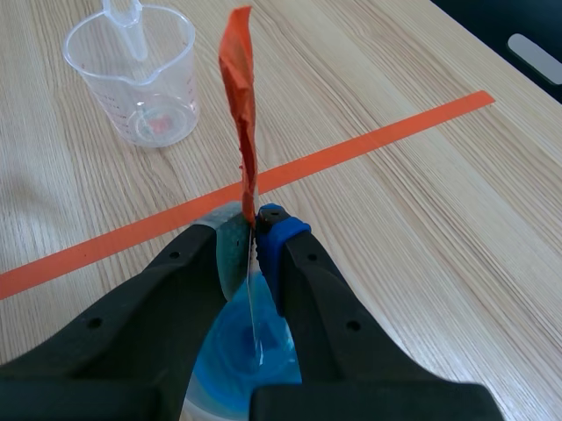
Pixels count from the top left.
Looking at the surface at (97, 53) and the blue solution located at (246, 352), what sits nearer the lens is the blue solution located at (246, 352).
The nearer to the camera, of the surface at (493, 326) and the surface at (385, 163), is the surface at (493, 326).
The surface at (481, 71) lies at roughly 38.3cm from the camera.
